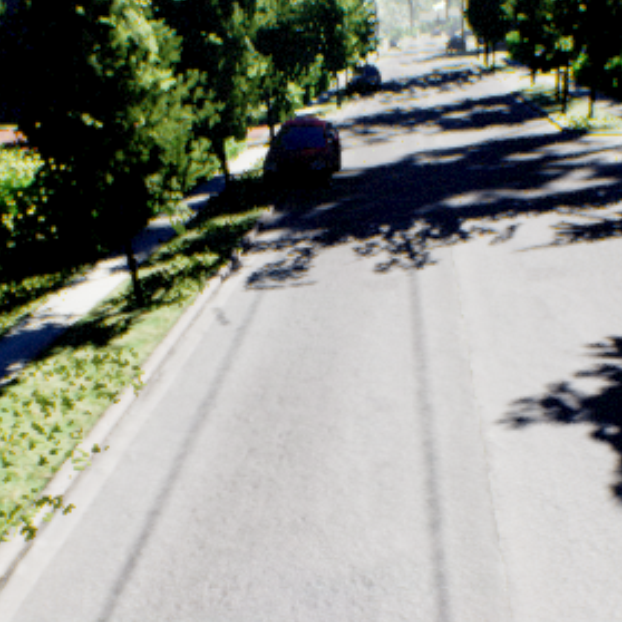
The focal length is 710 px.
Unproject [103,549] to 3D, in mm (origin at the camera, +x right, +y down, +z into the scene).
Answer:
(-1930, 2219, 6299)

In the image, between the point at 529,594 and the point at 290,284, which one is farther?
the point at 290,284

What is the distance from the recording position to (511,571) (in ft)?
17.8

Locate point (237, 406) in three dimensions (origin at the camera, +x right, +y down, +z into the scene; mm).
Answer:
(-922, 1234, 8832)

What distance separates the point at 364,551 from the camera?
5.85 meters

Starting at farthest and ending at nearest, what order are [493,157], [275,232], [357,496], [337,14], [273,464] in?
[337,14] > [493,157] > [275,232] > [273,464] > [357,496]

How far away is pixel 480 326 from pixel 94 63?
640 centimetres

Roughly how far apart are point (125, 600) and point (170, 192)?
7.64 metres

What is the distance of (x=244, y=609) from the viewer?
532cm

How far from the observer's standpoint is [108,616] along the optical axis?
17.8ft

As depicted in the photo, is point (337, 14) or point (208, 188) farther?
point (337, 14)

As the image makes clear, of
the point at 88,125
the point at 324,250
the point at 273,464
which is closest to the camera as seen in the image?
the point at 273,464

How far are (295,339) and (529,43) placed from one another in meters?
34.7

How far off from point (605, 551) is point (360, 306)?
267 inches

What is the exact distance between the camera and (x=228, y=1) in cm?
1821

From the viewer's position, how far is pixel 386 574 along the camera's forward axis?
555 centimetres

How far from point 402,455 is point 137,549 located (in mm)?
2838

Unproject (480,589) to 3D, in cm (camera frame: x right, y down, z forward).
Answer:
(132, 217, 526)

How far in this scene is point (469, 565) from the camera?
5549mm

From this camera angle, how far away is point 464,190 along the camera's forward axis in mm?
19280

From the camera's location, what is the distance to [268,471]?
7282 mm

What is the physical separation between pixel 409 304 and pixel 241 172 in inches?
609

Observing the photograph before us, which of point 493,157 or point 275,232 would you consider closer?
point 275,232
